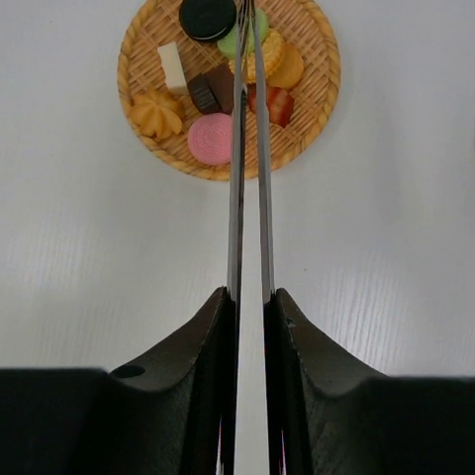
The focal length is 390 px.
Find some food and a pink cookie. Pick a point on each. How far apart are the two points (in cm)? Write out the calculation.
Food: pixel (287, 74), depth ≈ 30.4 cm
Pink cookie: pixel (211, 133), depth ≈ 30.3 cm
Gap in the image plane ≈ 7.6 cm
Depth gap = 30.4 − 30.3 = 0.1 cm
Straight-line distance = √(gap in the image plane² + depth gap²) = √(7.6² + 0.1²) = 7.6 cm
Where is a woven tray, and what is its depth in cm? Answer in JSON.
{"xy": [301, 20], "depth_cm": 31.0}
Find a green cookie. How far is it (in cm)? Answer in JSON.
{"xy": [228, 44], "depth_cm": 29.8}
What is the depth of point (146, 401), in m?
0.040
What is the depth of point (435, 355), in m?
0.312
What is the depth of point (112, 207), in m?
0.322
